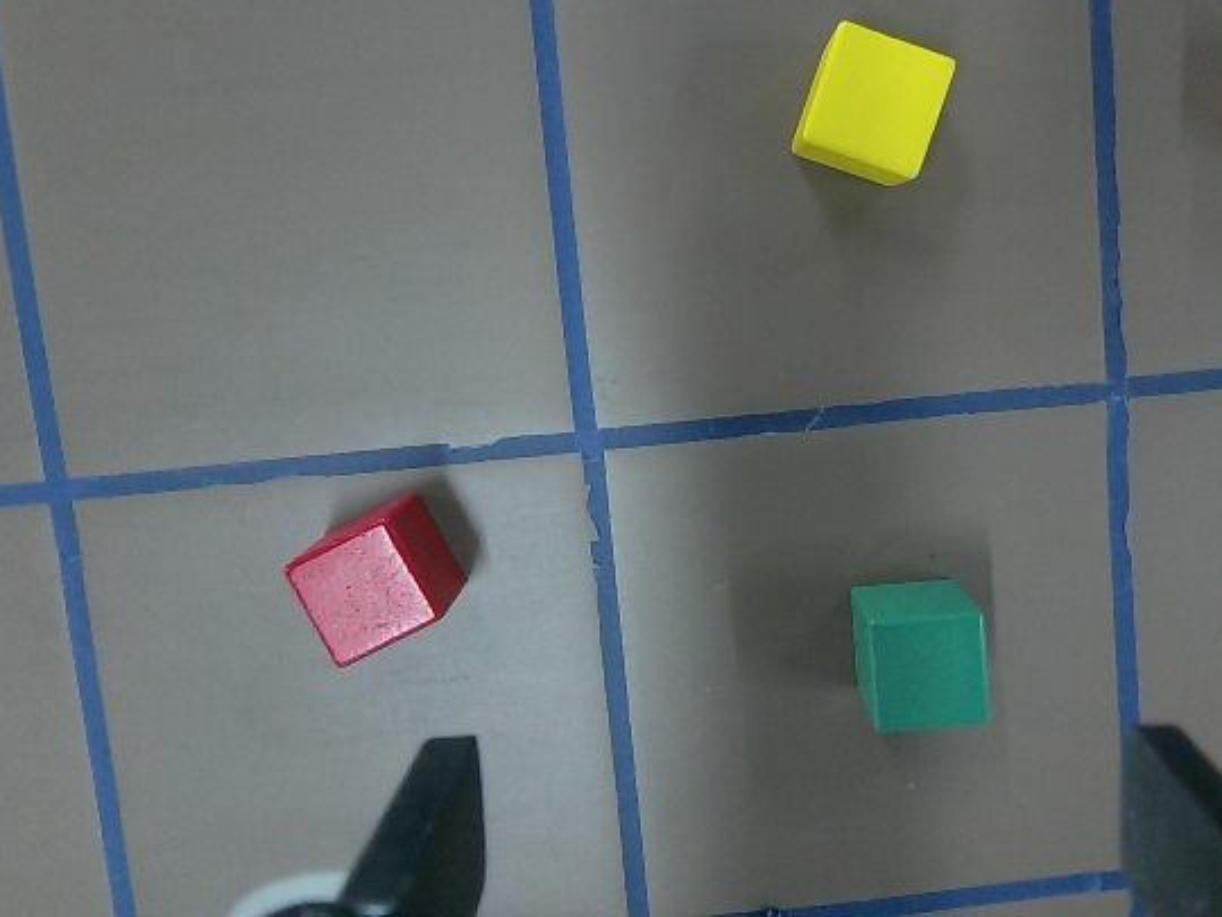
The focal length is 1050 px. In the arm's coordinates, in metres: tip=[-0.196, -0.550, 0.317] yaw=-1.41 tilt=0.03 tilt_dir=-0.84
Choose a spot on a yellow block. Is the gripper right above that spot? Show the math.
Yellow block: pixel (879, 89)
Where the gripper would land: (724, 440)
Error right in the picture ≈ 0.061 m
Error up in the picture ≈ 0.146 m
Picture right, in the arm's axes = (cos(yaw), sin(yaw)) = (cos(-1.41), sin(-1.41)) = (0.160, -0.987)
Picture up, in the arm's axes = (-sin(yaw), cos(yaw)) = (0.987, 0.160)
Move = error right × picture right + error up × picture up = 0.061 × (0.160, -0.987) + 0.146 × (0.987, 0.160) = (0.154, -0.037) m
New position = tip + move = (-0.196, -0.550) + (0.154, -0.037) = (-0.042, -0.587) m
Distance to move = √(0.154² + (-0.037)²) = 0.158 m
Lined up (within 0.02 m)? 0.158 ≥ 0.02, so no
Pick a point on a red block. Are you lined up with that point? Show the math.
Red block: pixel (381, 578)
Where the gripper would land: (724, 440)
Error right in the picture ≈ -0.142 m
Error up in the picture ≈ -0.048 m
Picture right, in the arm's axes = (cos(yaw), sin(yaw)) = (cos(-1.41), sin(-1.41)) = (0.160, -0.987)
Picture up, in the arm's axes = (-sin(yaw), cos(yaw)) = (0.987, 0.160)
Move = error right × picture right + error up × picture up = -0.142 × (0.160, -0.987) + (-0.048) × (0.987, 0.160) = (-0.070, 0.132) m
New position = tip + move = (-0.196, -0.550) + (-0.070, 0.132) = (-0.266, -0.418) m
Distance to move = √((-0.070)² + 0.132²) = 0.149 m
Lined up (within 0.02 m)? 0.149 ≥ 0.02, so no
